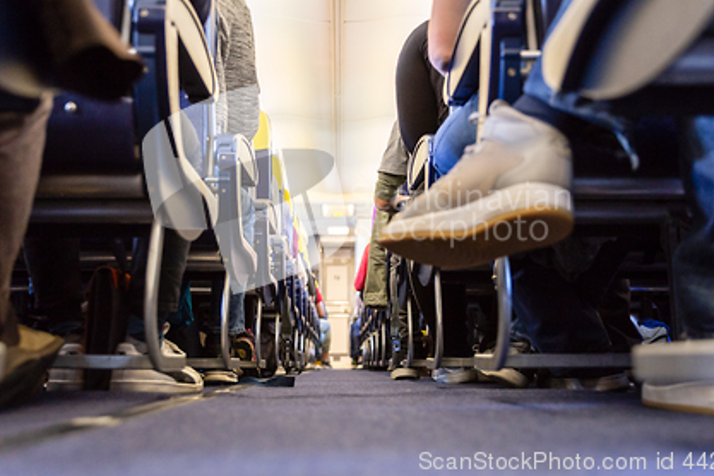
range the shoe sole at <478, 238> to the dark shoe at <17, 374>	0.558m
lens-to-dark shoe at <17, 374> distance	0.787m
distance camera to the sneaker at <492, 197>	0.787m
